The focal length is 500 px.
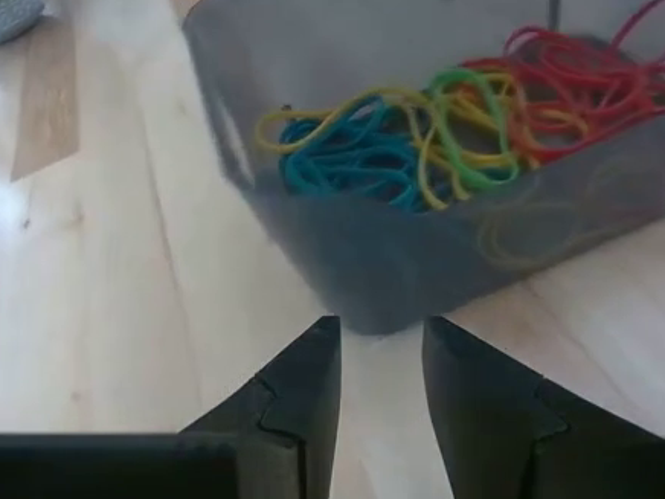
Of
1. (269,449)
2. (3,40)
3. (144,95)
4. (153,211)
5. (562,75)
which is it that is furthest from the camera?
(3,40)

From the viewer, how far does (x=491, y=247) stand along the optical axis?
0.153m

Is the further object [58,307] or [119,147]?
[119,147]

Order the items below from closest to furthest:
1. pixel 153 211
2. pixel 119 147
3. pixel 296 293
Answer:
1. pixel 296 293
2. pixel 153 211
3. pixel 119 147

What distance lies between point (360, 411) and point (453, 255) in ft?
0.195

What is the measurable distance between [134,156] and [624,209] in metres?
0.249

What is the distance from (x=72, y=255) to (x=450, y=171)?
0.614ft

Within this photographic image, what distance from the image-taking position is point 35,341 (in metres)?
0.218

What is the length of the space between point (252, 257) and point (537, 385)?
15.8cm

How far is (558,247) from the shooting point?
0.546 feet

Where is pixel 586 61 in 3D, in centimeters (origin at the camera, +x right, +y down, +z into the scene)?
(11.6, -8.6, 22.4)

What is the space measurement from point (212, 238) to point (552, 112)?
0.532 feet

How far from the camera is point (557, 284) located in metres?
0.171

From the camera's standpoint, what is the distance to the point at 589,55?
225 millimetres

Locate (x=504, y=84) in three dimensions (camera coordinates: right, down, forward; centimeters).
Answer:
(7.9, -7.6, 22.6)

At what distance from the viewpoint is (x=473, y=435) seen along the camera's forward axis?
0.253 ft

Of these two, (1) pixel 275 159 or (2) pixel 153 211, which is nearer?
(1) pixel 275 159

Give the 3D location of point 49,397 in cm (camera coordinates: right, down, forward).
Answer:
(-11.3, 5.9, 19.7)

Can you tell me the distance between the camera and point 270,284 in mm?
204

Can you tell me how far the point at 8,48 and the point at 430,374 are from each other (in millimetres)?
518

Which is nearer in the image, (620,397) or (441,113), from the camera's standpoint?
(620,397)

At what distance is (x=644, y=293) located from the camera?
161 mm

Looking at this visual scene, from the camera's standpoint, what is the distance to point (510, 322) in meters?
0.167
